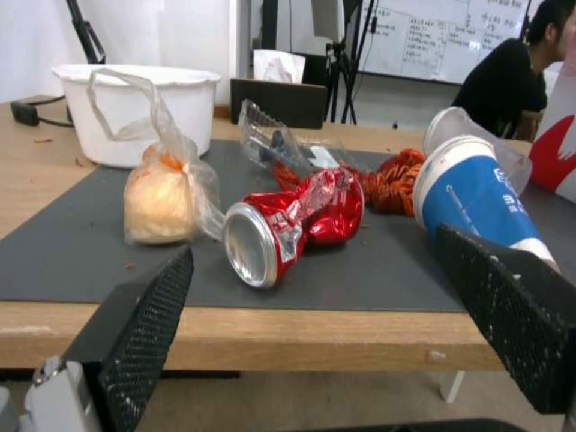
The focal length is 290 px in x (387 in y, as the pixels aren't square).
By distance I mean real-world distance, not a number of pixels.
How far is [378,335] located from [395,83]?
284.7 centimetres

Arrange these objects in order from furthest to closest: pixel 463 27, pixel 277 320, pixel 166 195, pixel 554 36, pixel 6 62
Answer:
pixel 463 27 → pixel 554 36 → pixel 6 62 → pixel 166 195 → pixel 277 320

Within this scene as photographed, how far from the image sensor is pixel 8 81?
701mm

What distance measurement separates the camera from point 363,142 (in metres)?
0.672

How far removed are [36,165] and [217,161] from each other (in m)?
0.238

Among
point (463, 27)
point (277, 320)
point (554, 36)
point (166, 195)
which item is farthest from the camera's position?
point (463, 27)

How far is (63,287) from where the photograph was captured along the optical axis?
217mm

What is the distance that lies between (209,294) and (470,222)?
22.3 centimetres

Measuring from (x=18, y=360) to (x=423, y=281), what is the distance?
1.025 ft

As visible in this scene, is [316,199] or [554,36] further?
[554,36]

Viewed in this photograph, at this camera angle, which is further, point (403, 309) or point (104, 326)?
point (403, 309)

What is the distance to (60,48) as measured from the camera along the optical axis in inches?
27.21

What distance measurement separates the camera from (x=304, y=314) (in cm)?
22.3

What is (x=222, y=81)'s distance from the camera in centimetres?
73.1

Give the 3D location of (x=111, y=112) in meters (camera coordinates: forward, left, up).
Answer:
(0.355, 0.218, 0.100)

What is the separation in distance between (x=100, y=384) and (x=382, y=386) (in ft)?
4.259

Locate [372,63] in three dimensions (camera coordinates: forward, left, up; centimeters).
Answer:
(243.8, -71.4, 99.1)

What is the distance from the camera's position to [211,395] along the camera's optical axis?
1.098 m

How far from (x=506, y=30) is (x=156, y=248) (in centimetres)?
313.8

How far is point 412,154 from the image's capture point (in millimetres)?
409

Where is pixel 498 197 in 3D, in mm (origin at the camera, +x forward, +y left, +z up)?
(242, -177, 15)

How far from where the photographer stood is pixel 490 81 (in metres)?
1.607

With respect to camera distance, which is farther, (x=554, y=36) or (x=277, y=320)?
(x=554, y=36)
